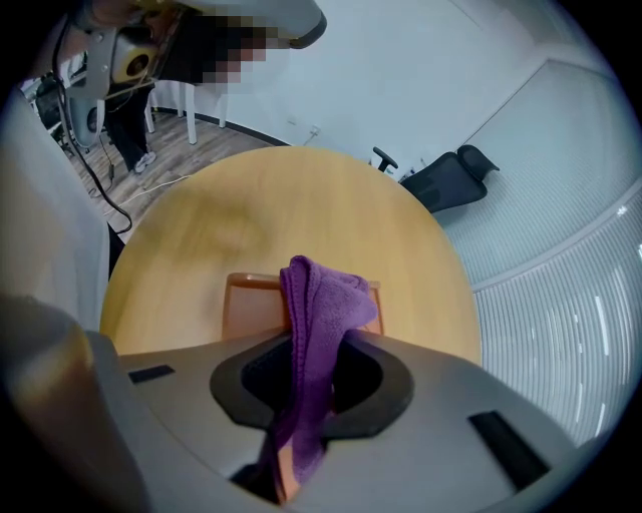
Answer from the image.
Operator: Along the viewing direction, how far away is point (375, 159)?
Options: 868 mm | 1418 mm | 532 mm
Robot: 1418 mm
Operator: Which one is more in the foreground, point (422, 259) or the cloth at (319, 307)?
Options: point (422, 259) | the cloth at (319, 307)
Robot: the cloth at (319, 307)
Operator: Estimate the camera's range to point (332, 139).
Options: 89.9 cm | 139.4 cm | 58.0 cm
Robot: 139.4 cm
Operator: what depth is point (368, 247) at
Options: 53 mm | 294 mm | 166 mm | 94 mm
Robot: 294 mm
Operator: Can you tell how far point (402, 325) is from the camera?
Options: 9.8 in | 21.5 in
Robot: 9.8 in
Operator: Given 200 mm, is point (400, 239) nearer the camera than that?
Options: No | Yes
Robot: No
